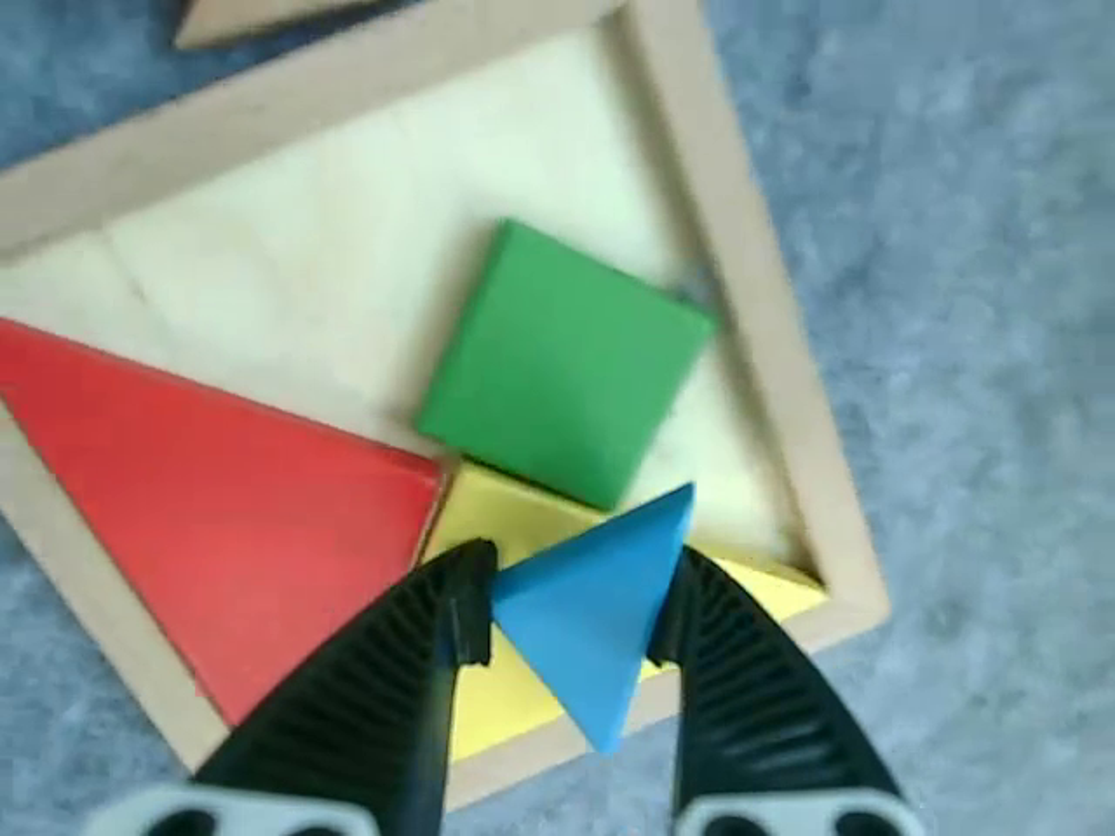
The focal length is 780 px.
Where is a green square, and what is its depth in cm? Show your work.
Pixel: (567, 361)
Endpoints: (512, 473), (611, 269)
Size in pixels = sqrt((611 - 512)^2 + (473 - 269)^2) = 227 px
True size ≈ 3.4 cm
Depth = focal length * true size / size in pixels = 780 * 3.4 / 227 = 11.7 cm
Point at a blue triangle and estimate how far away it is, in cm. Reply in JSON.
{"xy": [579, 605], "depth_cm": 10.6}
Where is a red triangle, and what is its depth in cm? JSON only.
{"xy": [250, 518], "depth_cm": 11.7}
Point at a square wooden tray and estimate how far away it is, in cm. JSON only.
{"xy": [63, 201], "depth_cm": 10.2}
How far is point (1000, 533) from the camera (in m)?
0.15
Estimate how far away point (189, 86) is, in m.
0.11
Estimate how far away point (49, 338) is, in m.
0.11
